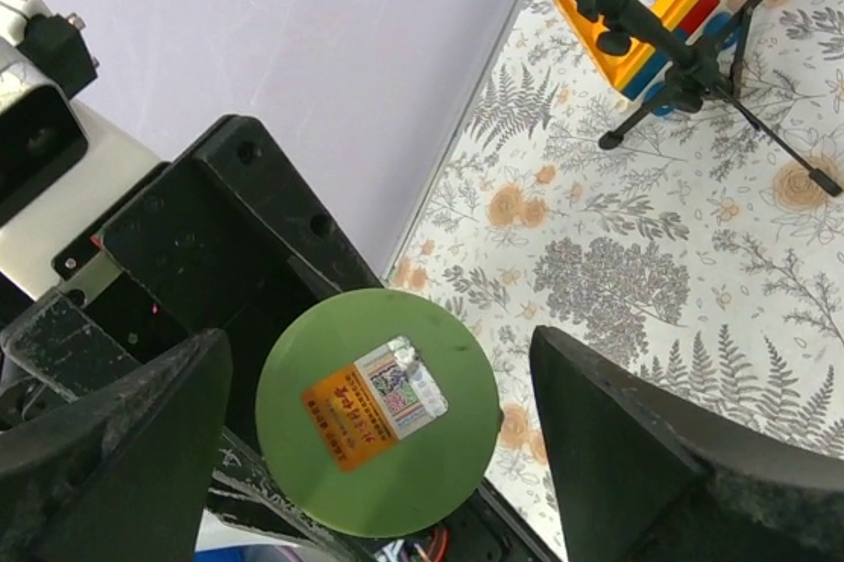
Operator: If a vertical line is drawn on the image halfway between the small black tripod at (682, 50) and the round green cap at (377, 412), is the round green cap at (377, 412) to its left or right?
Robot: left
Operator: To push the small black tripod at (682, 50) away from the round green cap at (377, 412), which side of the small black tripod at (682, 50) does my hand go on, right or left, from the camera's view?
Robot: left
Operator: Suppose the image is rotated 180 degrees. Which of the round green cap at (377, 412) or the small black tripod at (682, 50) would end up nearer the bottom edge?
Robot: the small black tripod
